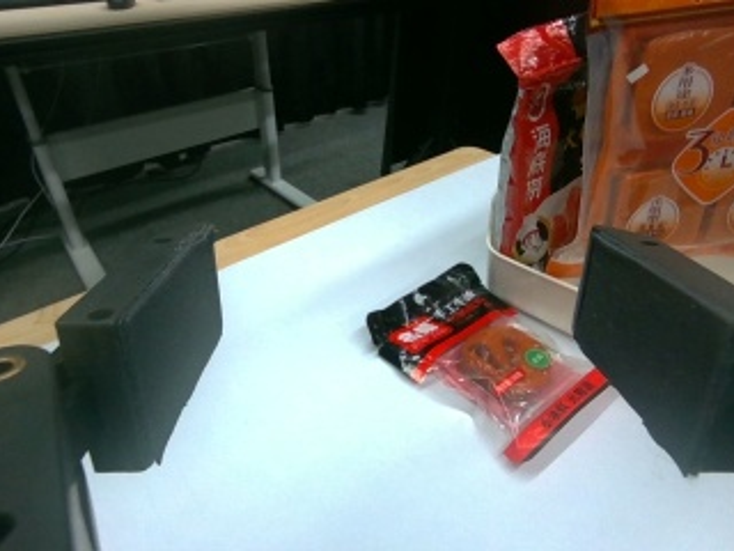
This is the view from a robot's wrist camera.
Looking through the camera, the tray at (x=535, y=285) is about thirty-eight centimetres away.
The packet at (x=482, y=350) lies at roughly thirty-five centimetres from the camera.
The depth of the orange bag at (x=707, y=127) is twenty-nine centimetres.
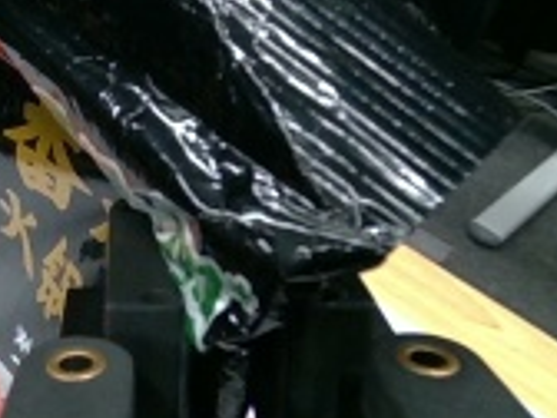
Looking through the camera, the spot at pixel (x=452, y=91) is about eight centimetres away.
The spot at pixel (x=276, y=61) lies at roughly eight centimetres from the camera.
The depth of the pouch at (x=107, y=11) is eight centimetres.
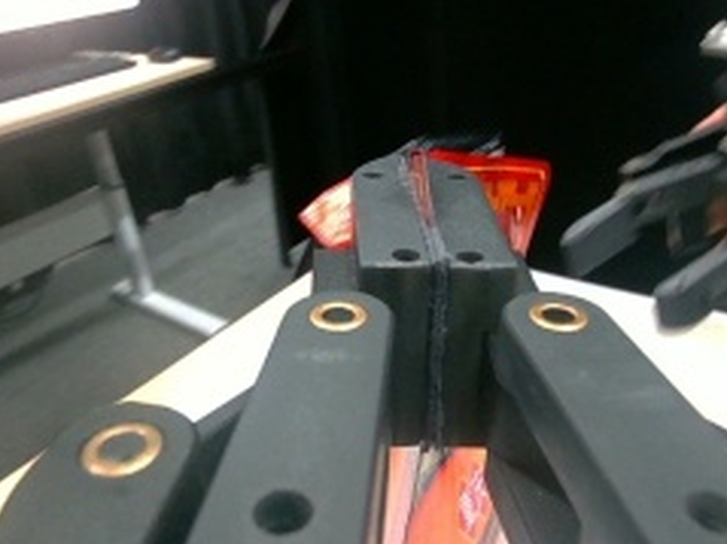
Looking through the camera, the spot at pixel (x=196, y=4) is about two hundred forty-four centimetres away.
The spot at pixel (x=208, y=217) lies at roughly two hundred sixty-one centimetres from the camera.
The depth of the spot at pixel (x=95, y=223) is one hundred ninety-one centimetres.
